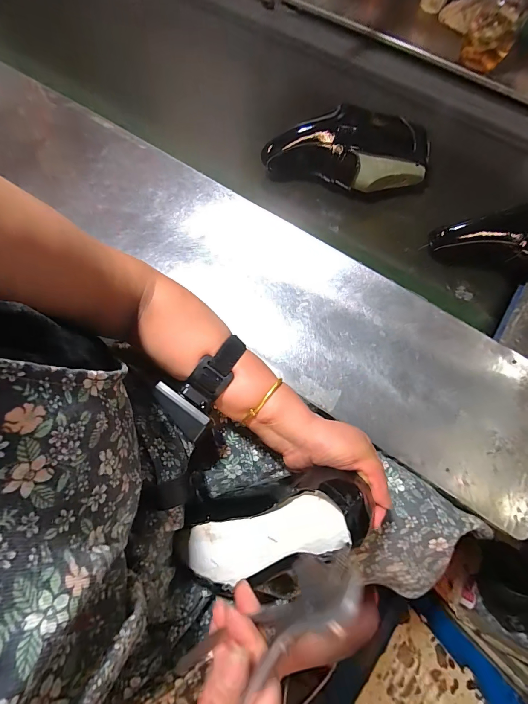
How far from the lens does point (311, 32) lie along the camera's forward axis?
72.4cm

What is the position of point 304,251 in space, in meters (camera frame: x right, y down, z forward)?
(0.062, -0.155, 0.505)

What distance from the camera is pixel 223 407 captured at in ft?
1.084

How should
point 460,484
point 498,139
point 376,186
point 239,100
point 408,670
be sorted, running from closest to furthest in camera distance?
1. point 460,484
2. point 376,186
3. point 498,139
4. point 408,670
5. point 239,100

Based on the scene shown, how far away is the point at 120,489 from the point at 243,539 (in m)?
0.153

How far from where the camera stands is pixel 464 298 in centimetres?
52.2

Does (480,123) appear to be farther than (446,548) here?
Yes

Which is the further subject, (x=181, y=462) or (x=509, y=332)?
(x=509, y=332)

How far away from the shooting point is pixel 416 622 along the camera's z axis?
778 millimetres

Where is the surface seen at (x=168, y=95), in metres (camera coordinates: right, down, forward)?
(-0.287, -0.774, 0.974)

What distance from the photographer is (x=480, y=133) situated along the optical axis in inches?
25.76

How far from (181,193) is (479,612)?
1.179 metres

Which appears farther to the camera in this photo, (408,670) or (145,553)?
(408,670)

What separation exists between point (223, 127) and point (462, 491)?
3.888 ft

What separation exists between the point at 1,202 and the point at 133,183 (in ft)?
1.416

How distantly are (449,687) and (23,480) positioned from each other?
33.14 inches

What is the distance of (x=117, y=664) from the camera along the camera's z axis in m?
0.199

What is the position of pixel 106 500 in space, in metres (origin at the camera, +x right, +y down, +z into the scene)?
(-0.107, 0.101, 0.223)

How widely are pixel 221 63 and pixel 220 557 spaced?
1121mm

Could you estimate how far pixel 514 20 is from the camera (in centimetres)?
56.9

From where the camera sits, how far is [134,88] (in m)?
0.969

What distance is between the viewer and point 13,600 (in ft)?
0.498

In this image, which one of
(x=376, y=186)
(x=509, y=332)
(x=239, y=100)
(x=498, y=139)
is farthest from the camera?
(x=239, y=100)
